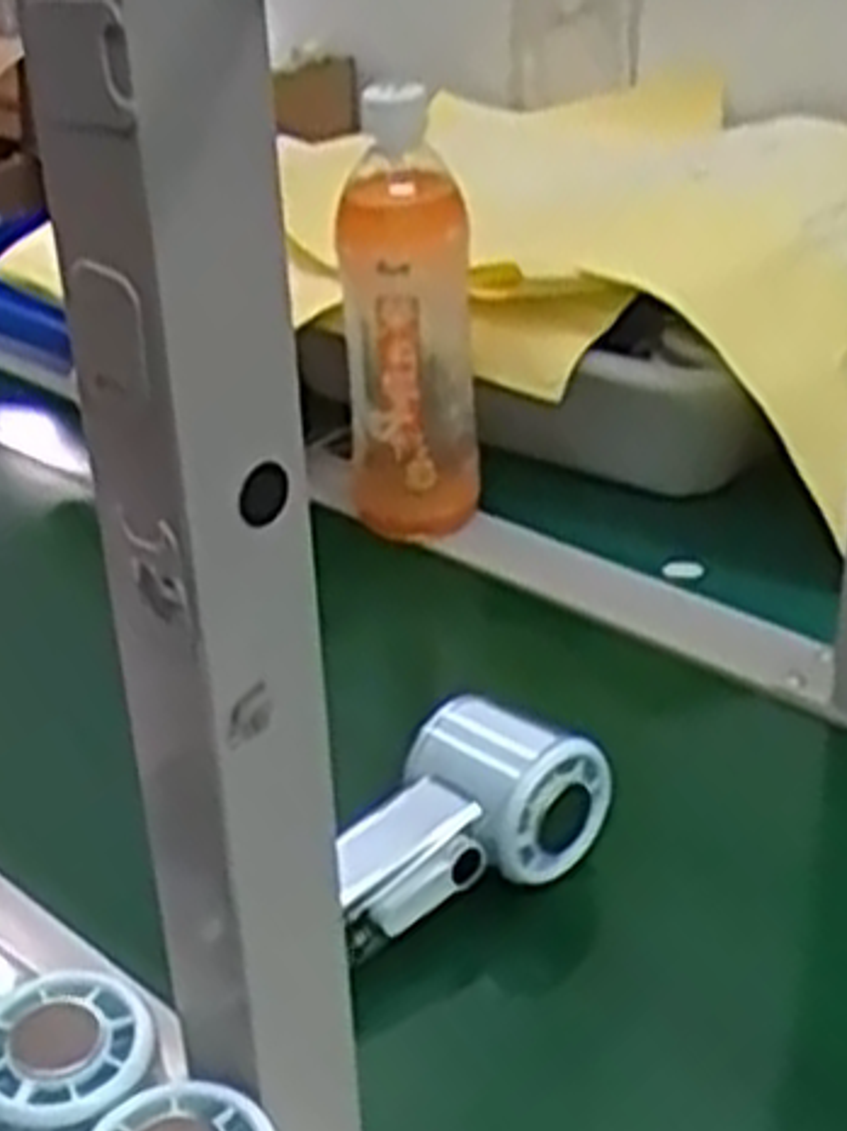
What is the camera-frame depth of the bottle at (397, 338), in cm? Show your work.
Edges: (394, 82), (416, 539)
Physical size parallel to the image plane ~ 22.6 cm
Apparent size = sqrt((416 - 394)**2 + (539 - 82)**2) = 458 px
Focal length ~ 1690 px
Depth = focal length * physical size / apparent size = 1690 * 22.6 / 458 = 83.4 cm
